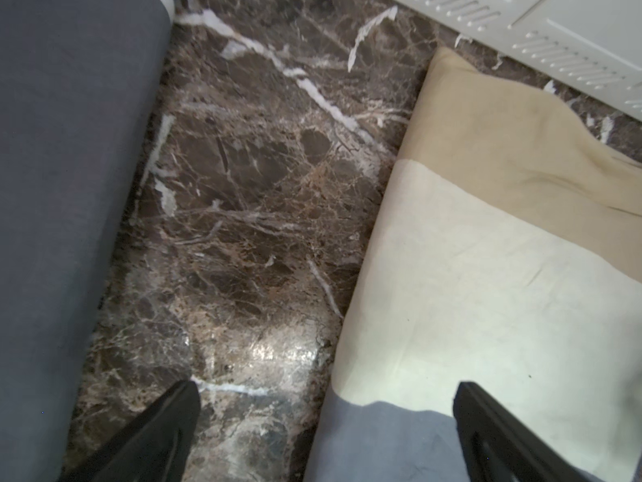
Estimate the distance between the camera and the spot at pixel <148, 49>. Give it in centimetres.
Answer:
roughly 12.3 cm
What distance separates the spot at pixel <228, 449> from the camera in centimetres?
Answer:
roughly 14.9 cm
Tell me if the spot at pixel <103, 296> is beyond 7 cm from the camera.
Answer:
yes
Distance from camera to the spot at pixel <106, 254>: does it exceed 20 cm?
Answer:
no
